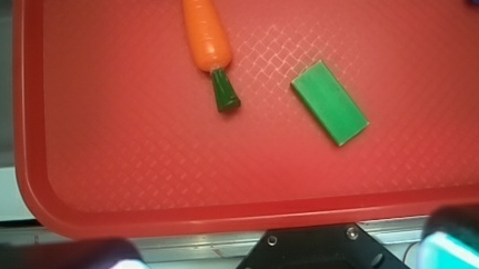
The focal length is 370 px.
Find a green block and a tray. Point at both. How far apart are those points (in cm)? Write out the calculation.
Green block: at (330, 103), depth ≈ 28.0 cm
Tray: at (277, 213), depth ≈ 26.8 cm
Gap in the image plane ≈ 9.1 cm
Depth gap = 28.0 - 26.8 = 1.2 cm
Total distance = √(gap in the image plane² + depth gap²) = √(9.1² + 1.2²) = 9.2 cm
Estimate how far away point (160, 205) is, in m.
0.28
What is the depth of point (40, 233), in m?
0.29
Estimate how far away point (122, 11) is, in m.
0.29
